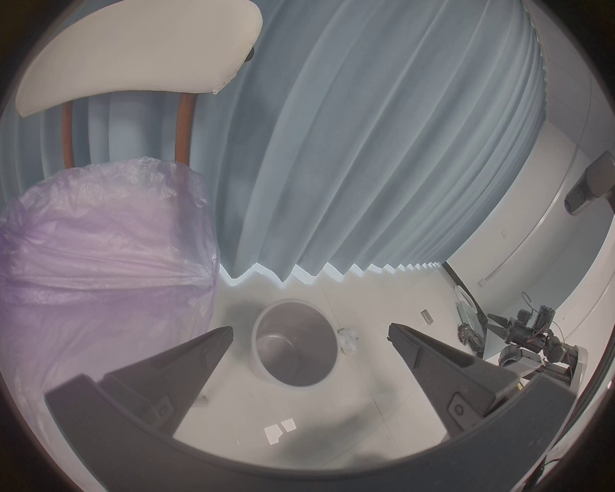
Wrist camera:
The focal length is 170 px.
How much farther than the spot at x=429, y=156 is the spot at x=432, y=299 from the camera? (Unit: inches)
=> 29.1 inches behind.
depth of the spot at x=390, y=308
(Unit: inches)
=> The depth is 37.0 inches.
What is the distance between the camera and the spot at x=315, y=283? (Unit: inches)
=> Estimated at 33.2 inches.
In three-dimensional space, how far apart are the spot at x=419, y=319 and the spot at x=390, y=308? (Unit: inches)
=> My estimate is 11.3 inches.
